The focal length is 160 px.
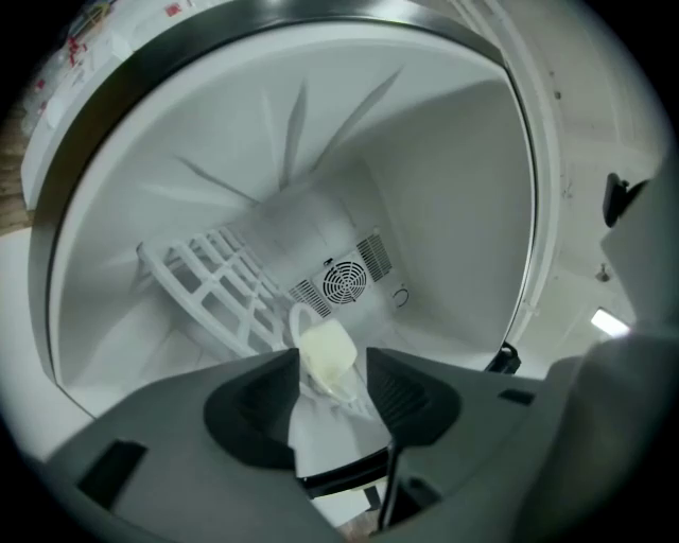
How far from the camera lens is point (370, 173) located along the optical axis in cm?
23.1

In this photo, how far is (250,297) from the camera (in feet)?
0.411

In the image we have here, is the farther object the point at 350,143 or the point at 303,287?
the point at 303,287

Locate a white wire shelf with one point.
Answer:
(212, 286)

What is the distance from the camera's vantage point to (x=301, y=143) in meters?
0.072

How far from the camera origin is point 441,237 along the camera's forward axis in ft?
0.644

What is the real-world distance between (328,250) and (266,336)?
171mm

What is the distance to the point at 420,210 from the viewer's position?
0.660 ft

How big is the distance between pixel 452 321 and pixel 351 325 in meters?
0.208

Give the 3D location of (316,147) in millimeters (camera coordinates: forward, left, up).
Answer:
(93, 15, 84)

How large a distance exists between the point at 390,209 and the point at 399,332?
260 mm

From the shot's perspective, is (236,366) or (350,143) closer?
(236,366)

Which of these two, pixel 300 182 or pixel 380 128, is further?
pixel 300 182

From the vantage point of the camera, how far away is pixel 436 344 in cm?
27.2

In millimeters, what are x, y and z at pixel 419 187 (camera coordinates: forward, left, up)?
(176, -101, 105)

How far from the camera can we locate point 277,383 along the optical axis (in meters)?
0.067

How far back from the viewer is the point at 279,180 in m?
0.130

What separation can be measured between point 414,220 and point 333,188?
0.131m
